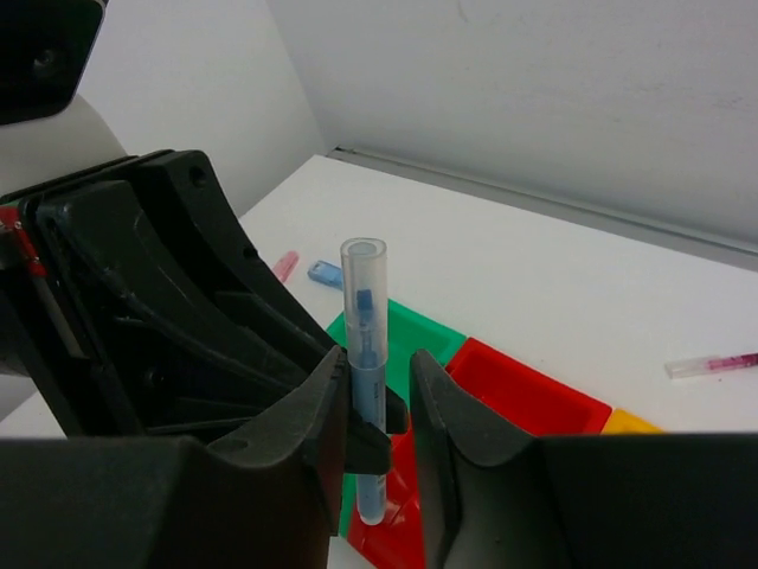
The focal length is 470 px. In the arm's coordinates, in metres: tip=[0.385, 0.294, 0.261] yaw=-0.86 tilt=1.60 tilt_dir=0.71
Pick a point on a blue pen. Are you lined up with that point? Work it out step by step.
Blue pen: at (364, 255)
Where the gripper would land if it went straight down: (378, 360)
Error right in the picture ≈ 0.008 m (as if seen from straight overhead; perspective puts the point's pixel left of the landing spot)
Error up in the picture ≈ 0.005 m
Picture right, in the arm's axes = (cos(yaw), sin(yaw)) = (cos(-0.86), sin(-0.86)) = (0.652, -0.758)
Picture up, in the arm's axes = (-sin(yaw), cos(yaw)) = (0.758, 0.652)
Move = error right × picture right + error up × picture up = 0.008 × (0.652, -0.758) + 0.005 × (0.758, 0.652) = (0.009, -0.003) m
Target = tip + move = (0.385, 0.294) + (0.009, -0.003) = (0.394, 0.291) m
Distance to move = √(0.009² + (-0.003)²) = 0.009 m
Lined up (within 0.02 m)? 0.009 < 0.02, so yes
